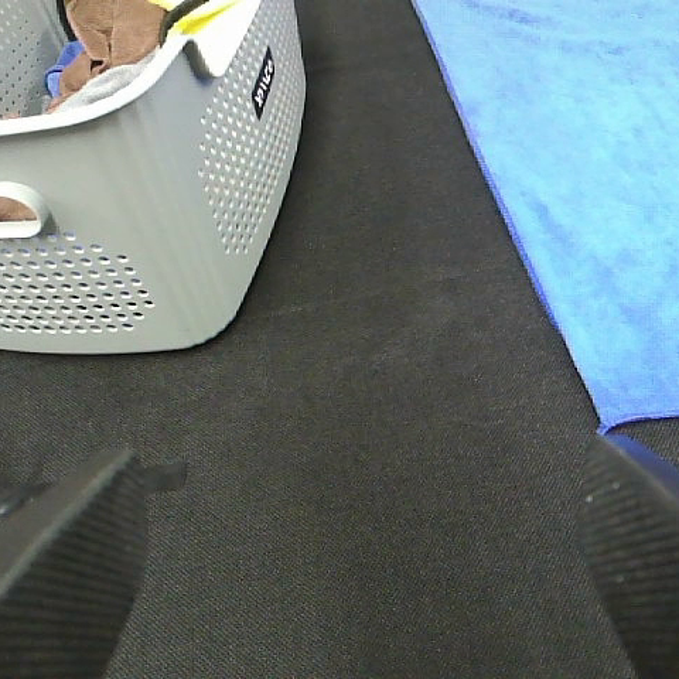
Question: Is the cream-white slotted plastic bin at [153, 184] at a distance of less than 50 centimetres from the tips of the gripper fingers?
Answer: Yes

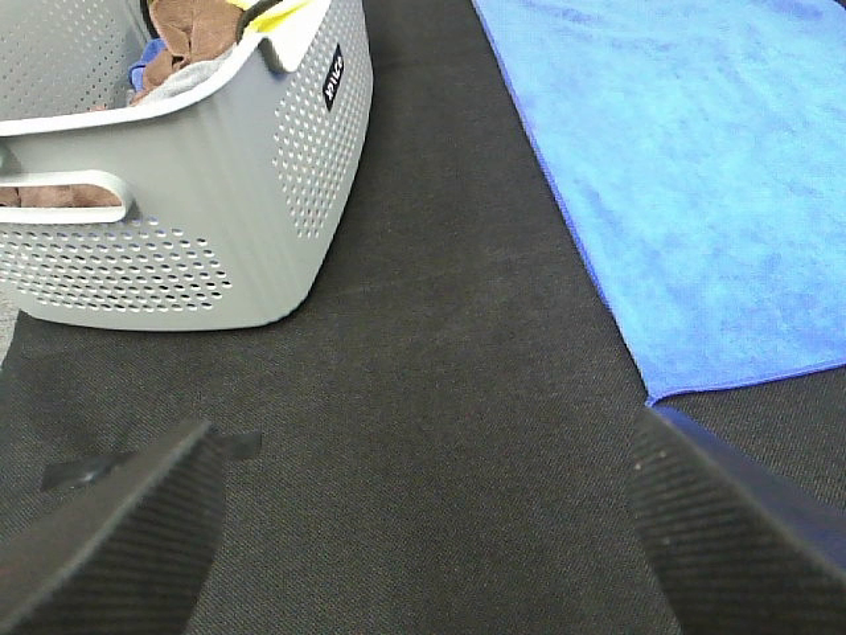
Question: Is the cream-white slotted plastic bin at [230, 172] at a distance of less than 40 centimetres from the tips of the gripper fingers?
Answer: Yes

